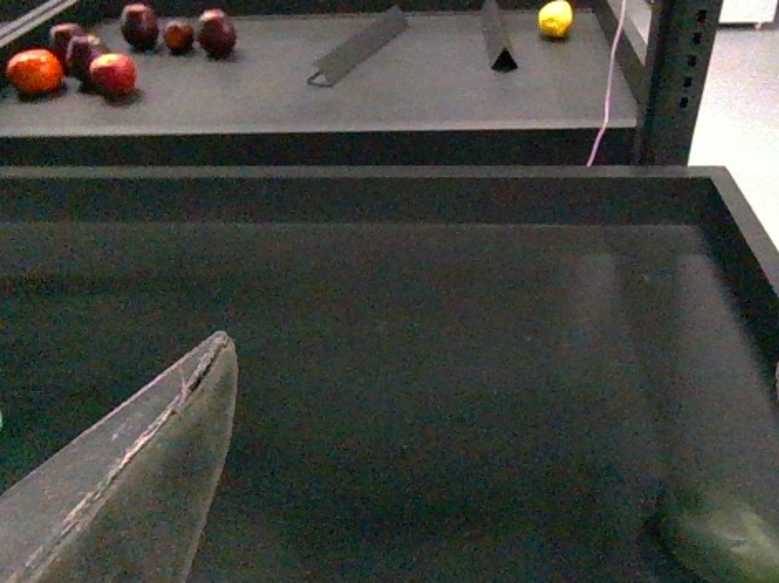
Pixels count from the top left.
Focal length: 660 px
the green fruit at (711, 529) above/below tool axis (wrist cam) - 33.5 centimetres down
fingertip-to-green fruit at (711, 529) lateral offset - 16.5 centimetres right
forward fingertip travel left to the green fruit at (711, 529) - 19.9 centimetres
